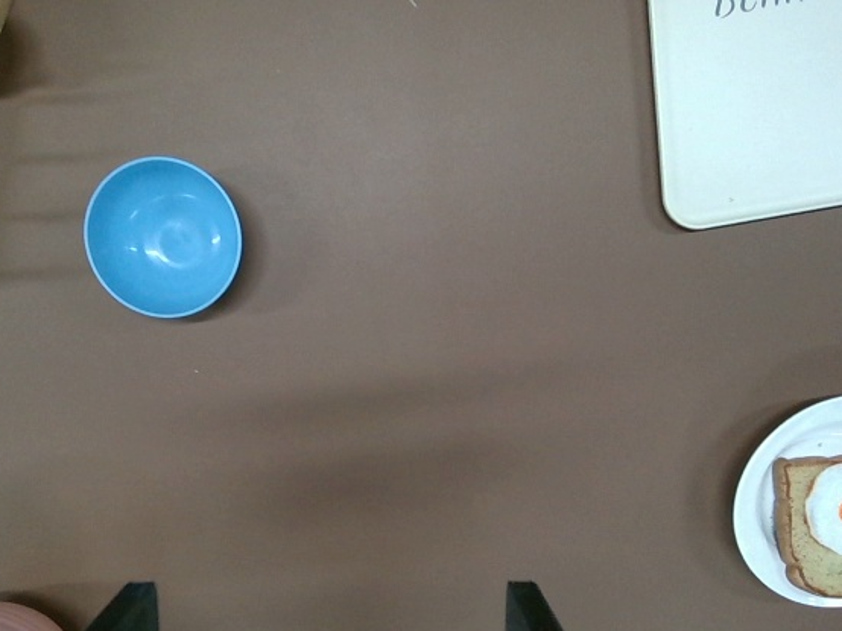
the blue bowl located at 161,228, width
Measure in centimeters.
Approx. 13 centimeters

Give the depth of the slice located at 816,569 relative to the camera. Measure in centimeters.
Approx. 55 centimeters

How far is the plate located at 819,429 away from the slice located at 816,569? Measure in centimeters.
Approx. 13 centimeters

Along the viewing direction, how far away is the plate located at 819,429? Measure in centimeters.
Approx. 57 centimeters

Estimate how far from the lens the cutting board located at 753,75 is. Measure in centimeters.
Approx. 52 centimeters

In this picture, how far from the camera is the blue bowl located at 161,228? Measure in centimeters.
Approx. 54 centimeters

